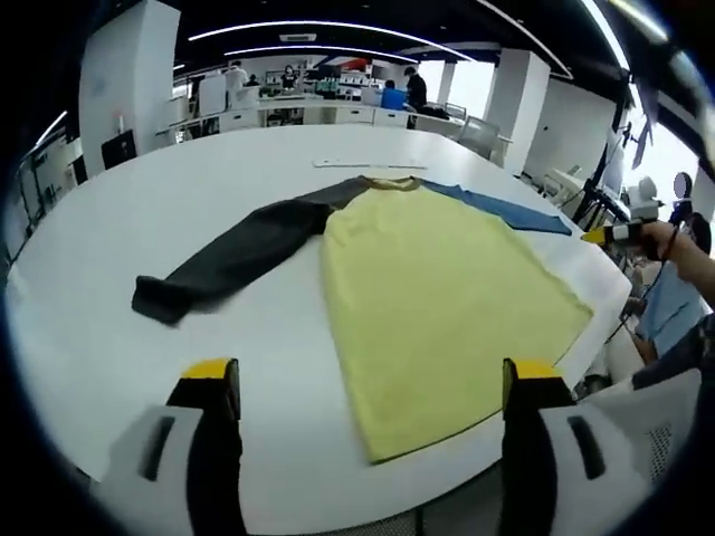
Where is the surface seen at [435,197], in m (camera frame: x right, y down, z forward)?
(0.128, -0.127, 0.429)

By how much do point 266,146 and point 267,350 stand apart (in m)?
0.64

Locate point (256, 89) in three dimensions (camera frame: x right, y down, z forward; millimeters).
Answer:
(-1056, -1634, 1586)

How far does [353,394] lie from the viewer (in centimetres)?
16.8

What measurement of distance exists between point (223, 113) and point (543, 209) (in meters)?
2.42

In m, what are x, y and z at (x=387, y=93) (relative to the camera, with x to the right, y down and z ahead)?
(0.210, -1.901, 2.135)

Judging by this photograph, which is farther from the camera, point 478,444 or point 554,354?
point 554,354

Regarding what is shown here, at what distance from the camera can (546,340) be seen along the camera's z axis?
0.22m

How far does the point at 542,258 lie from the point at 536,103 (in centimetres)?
474.0

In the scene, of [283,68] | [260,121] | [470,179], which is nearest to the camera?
[470,179]

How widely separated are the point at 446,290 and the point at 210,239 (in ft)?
1.05

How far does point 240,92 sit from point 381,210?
7.267ft

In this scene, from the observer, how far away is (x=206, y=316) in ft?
0.64

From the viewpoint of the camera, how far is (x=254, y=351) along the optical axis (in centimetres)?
18.1

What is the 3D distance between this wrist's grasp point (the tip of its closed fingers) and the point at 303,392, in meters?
0.08

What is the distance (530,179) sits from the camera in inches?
155.30

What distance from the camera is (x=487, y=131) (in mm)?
2306

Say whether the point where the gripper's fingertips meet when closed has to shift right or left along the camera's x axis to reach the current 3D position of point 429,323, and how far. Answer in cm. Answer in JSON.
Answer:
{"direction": "right", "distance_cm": 6.4}

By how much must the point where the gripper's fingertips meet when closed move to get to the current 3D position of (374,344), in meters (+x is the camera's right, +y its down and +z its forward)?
(0.008, 0.023, 0.079)

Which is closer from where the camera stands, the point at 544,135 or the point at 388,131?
the point at 388,131

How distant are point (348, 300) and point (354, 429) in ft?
0.41

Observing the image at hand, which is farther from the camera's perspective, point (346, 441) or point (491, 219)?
point (491, 219)

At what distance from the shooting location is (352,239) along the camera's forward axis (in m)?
0.30

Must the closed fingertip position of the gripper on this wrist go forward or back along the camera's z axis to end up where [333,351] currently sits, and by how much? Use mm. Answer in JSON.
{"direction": "forward", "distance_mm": 71}

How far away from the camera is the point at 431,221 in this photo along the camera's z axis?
360mm

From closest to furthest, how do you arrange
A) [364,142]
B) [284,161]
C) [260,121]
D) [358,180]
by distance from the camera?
[358,180] < [284,161] < [364,142] < [260,121]

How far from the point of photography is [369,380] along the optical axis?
0.585 feet
